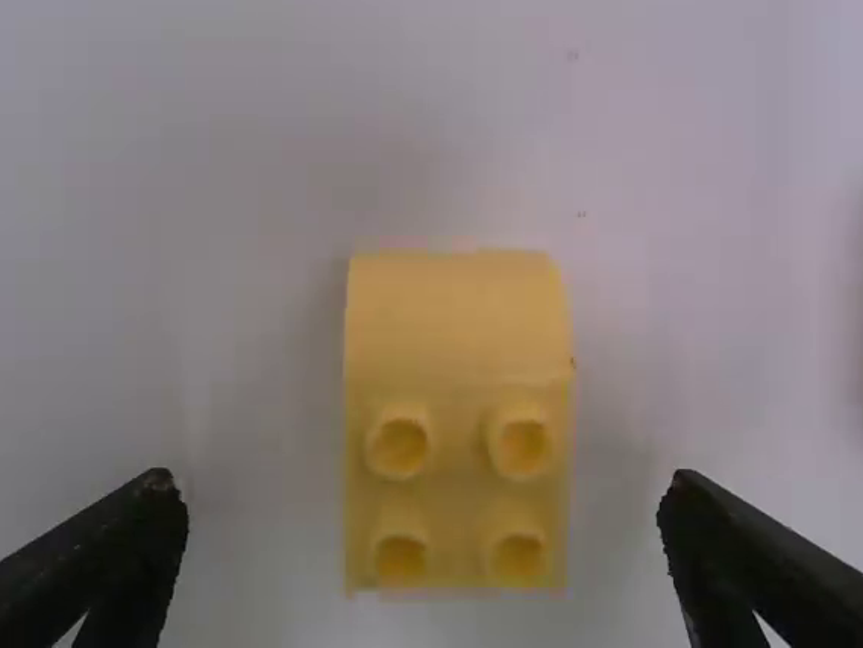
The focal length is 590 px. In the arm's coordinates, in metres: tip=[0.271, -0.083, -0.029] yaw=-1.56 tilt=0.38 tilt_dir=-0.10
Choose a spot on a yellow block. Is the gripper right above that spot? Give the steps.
Yellow block: pixel (457, 421)
Spot straight below the gripper: (419, 504)
Offset right in the image ~ 0.003 m
Offset up in the image ~ 0.020 m
Image right, in the arm's axes = (cos(yaw), sin(yaw)) = (cos(-1.56), sin(-1.56)) = (0.011, -1.000)
Image up, in the arm's axes = (-sin(yaw), cos(yaw)) = (1.000, 0.011)
Move = offset right * image right + offset up * image up = 0.003 * (0.011, -1.000) + 0.020 * (1.000, 0.011) = (0.020, -0.003) m
Goal = tip + move = (0.271, -0.083) + (0.020, -0.003) = (0.291, -0.086) m
Distance to move = sqrt(0.020**2 + (-0.003)**2) = 0.02022 m
Lined up (within 0.02 m)? 0.02022 >= 0.02, so no
